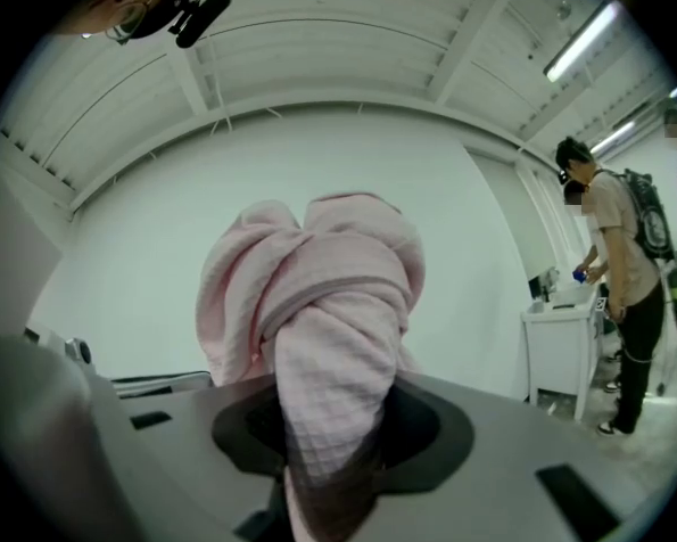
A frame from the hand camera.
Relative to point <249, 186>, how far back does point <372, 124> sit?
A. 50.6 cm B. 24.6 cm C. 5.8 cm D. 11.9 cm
B.
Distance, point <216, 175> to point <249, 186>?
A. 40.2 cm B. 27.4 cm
B.
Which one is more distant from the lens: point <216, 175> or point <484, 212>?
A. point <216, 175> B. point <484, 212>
B.
